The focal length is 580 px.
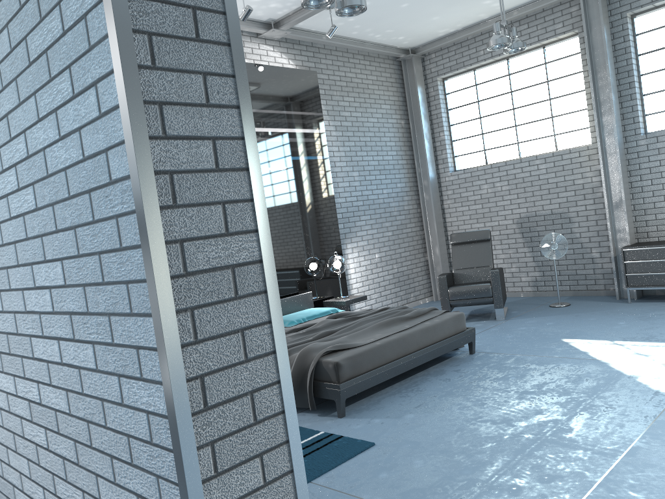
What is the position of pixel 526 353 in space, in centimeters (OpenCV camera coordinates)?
(182, 97, 538)

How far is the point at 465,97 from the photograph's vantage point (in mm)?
8964

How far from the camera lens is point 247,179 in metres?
1.33

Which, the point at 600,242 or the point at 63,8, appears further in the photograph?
the point at 600,242

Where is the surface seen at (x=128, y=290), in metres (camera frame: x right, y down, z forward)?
(-0.44, 0.09, 1.25)

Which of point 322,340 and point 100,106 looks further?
point 322,340

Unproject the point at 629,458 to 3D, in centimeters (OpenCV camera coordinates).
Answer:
(156, 110, 303)

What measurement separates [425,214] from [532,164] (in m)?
1.85

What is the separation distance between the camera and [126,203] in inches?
47.3

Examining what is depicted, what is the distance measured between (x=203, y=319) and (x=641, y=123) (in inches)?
292

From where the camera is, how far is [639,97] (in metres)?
7.16

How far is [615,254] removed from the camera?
23.9 feet

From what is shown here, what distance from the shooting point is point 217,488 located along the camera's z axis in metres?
1.22

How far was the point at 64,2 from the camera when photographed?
4.22 feet

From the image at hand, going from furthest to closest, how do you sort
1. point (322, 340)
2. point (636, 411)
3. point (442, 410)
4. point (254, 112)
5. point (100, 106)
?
point (254, 112)
point (322, 340)
point (442, 410)
point (636, 411)
point (100, 106)

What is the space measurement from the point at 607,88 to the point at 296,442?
23.5ft

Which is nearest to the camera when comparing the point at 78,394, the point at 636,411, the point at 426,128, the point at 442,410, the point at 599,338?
the point at 78,394

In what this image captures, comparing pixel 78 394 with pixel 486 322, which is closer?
pixel 78 394

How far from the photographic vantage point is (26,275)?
1.71 metres

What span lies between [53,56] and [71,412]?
0.94 m

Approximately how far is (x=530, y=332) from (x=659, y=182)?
2.69m

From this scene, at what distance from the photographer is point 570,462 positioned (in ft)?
10.1

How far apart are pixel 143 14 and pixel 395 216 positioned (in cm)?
781
